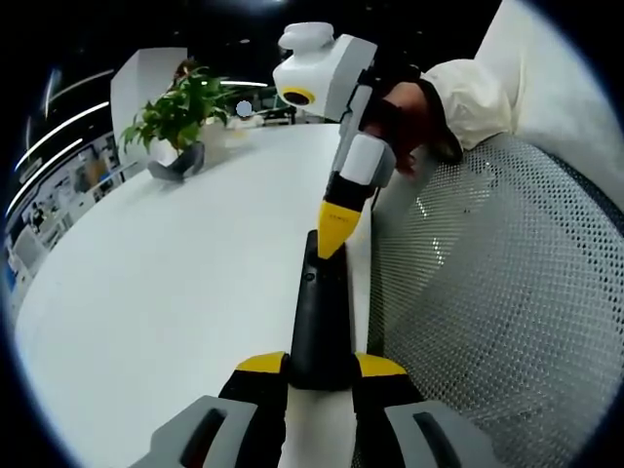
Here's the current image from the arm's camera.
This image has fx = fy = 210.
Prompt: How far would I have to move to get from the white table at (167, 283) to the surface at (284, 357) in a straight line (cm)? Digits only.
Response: 15.7

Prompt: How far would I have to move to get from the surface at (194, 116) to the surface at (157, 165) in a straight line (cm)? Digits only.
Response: 18.0

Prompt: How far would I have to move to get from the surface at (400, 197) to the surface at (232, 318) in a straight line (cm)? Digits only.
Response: 21.1

